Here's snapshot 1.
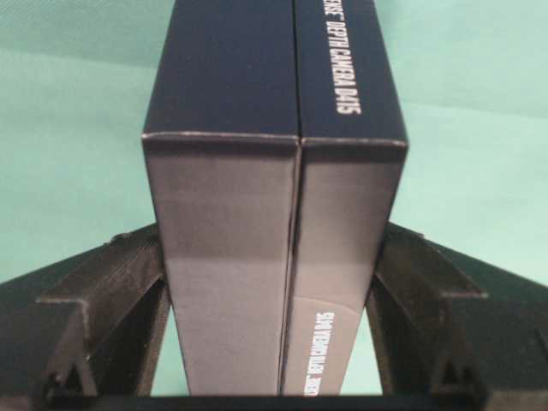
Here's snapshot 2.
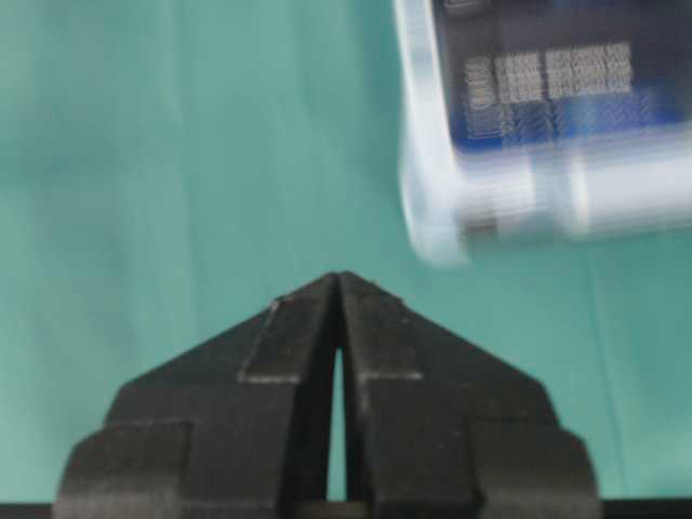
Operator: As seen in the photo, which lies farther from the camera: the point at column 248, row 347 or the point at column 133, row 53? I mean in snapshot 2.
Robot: the point at column 133, row 53
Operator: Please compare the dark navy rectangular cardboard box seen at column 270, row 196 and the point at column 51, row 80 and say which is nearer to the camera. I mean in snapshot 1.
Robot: the dark navy rectangular cardboard box seen at column 270, row 196
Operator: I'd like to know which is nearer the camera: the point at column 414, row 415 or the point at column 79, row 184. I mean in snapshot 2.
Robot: the point at column 414, row 415
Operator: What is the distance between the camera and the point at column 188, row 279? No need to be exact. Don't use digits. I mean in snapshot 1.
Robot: twelve centimetres
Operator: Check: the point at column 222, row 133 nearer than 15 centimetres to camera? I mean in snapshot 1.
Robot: yes
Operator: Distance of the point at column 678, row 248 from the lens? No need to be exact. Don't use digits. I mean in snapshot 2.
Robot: forty-two centimetres
